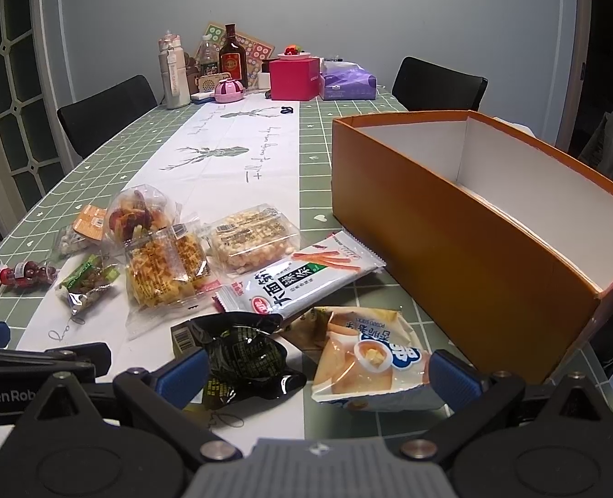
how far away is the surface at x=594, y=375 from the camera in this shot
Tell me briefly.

0.201 metres from the camera.

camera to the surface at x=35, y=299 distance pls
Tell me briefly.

The camera is 0.304 metres from the surface at x=35, y=299.

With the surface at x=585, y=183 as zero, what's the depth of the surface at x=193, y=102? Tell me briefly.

Looks like 0.729 metres.

